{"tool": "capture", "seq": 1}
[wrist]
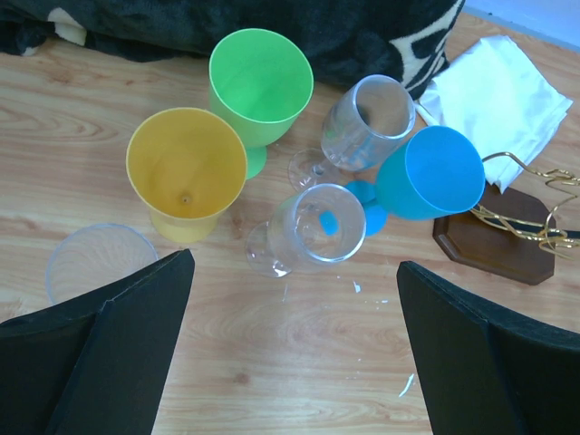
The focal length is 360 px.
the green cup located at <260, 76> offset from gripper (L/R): left by 3.8 centimeters
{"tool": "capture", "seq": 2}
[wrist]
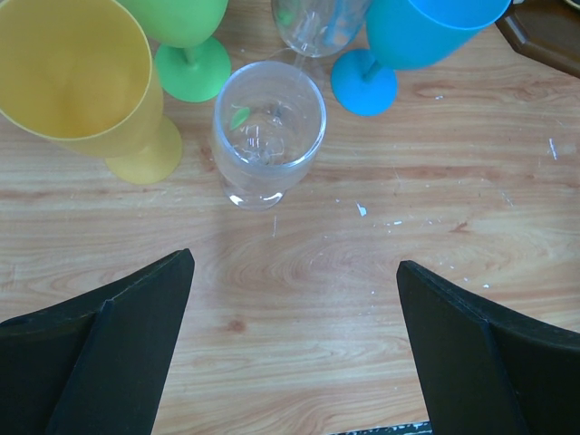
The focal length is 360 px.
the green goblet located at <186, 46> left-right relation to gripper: left
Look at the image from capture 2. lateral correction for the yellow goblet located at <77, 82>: left by 15.5 centimeters
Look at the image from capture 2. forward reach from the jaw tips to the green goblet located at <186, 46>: 18.4 centimeters
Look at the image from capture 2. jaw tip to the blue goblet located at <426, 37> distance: 18.7 centimeters
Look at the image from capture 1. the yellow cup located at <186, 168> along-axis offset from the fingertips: 16.5 centimeters
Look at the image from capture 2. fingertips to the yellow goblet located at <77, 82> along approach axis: 14.6 centimeters
